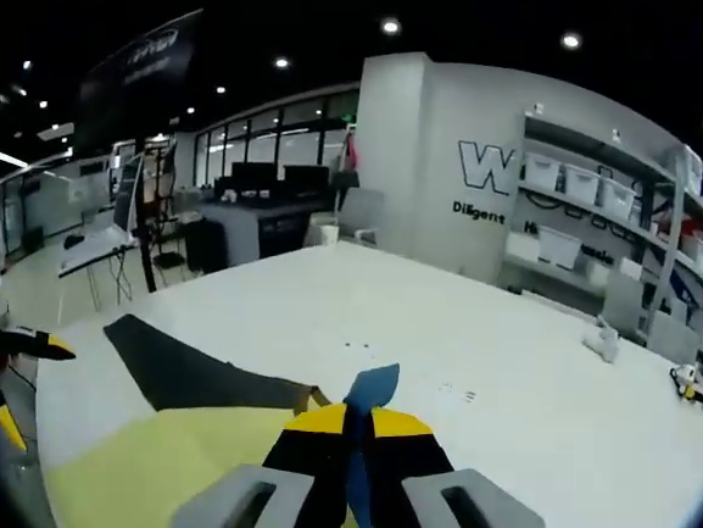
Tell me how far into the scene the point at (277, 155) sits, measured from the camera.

Roughly 423.8 centimeters.

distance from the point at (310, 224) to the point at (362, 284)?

Somewhere around 183.4 centimeters.

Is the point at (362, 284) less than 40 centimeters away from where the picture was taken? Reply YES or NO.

NO.

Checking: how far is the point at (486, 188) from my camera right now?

Roughly 216.8 centimeters from the viewpoint.

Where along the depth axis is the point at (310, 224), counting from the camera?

Roughly 244.3 centimeters from the viewpoint.

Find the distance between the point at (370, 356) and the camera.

The point at (370, 356) sits about 41.9 centimeters away.

